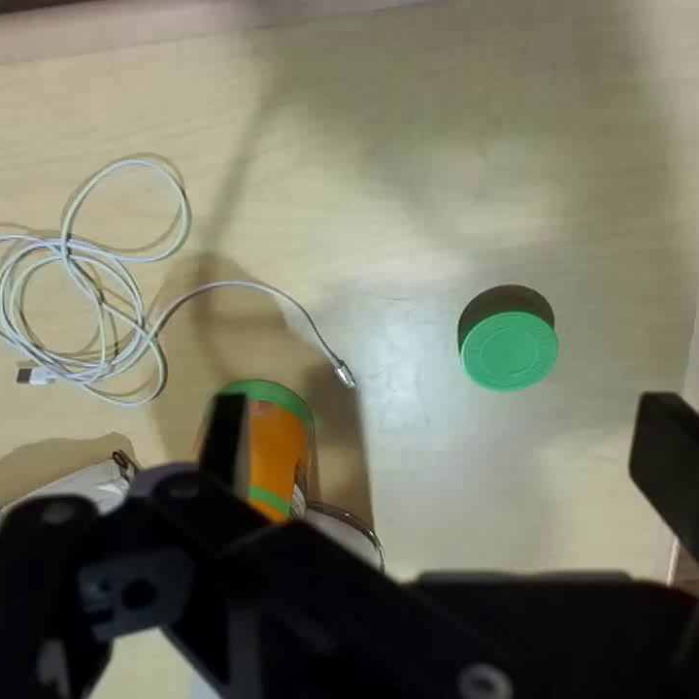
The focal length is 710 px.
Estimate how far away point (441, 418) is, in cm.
57.5
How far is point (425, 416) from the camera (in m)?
0.57
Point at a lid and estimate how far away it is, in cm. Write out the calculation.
Location: (511, 350)
Endpoints: (460, 351), (557, 351)
Apparent size = 557 - 460 = 97 px
Real size ~ 6.9 cm
Depth = focal length * real size / apparent size = 710 * 6.9 / 97 = 50.5 cm
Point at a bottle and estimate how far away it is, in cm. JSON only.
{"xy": [278, 448], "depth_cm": 50.3}
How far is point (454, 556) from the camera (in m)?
0.66
